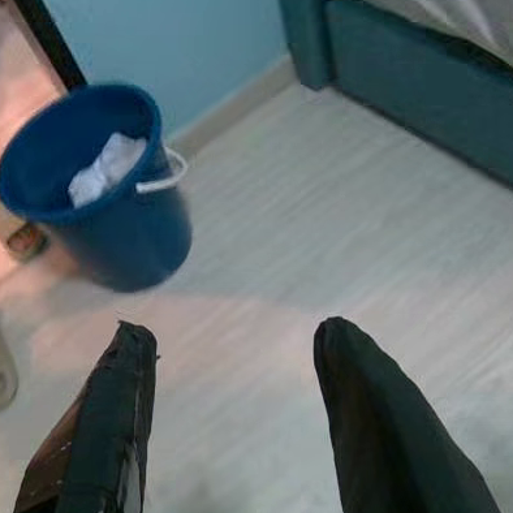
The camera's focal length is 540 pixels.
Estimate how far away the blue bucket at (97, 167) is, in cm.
93.1
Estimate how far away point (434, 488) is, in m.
0.065
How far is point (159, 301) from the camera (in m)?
0.962
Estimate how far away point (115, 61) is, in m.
0.922
